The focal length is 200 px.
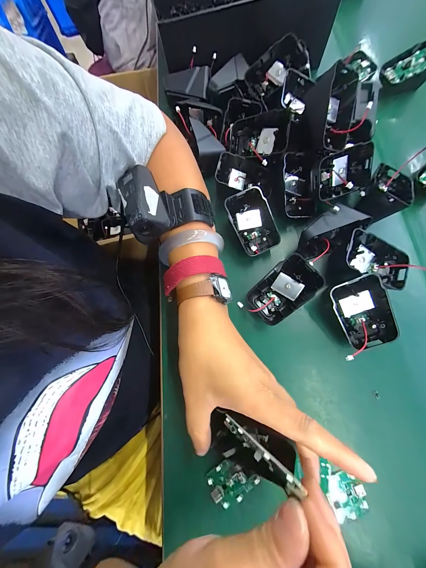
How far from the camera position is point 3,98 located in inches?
4.26

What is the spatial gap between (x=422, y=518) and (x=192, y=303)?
0.265 m

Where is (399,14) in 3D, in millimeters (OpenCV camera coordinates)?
(876, -1264, 955)

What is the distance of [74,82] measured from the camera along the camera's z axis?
14.1 centimetres

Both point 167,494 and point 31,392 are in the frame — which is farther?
point 167,494

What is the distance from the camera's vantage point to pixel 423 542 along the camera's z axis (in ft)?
0.548

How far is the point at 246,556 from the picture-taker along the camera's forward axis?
10.6cm

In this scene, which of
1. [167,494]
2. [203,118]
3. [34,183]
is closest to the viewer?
[34,183]

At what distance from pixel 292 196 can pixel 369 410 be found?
0.248 m

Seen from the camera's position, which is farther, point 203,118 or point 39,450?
point 203,118

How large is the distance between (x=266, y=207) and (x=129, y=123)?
0.497 feet

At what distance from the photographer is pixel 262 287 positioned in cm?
22.0

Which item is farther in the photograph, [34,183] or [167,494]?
[167,494]

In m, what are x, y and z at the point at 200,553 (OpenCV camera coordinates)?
(-0.007, 0.146, 0.111)

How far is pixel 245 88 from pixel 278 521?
41.0 cm

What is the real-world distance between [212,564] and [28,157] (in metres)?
0.251

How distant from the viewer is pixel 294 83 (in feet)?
0.812

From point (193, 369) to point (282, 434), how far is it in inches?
2.85

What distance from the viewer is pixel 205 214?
19.6 cm

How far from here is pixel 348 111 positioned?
0.216 metres

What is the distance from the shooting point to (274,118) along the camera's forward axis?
22.9 cm

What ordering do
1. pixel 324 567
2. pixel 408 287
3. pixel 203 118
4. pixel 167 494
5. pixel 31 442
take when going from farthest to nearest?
pixel 203 118, pixel 408 287, pixel 167 494, pixel 31 442, pixel 324 567

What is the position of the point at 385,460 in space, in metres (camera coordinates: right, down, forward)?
(0.162, 0.165, 0.191)
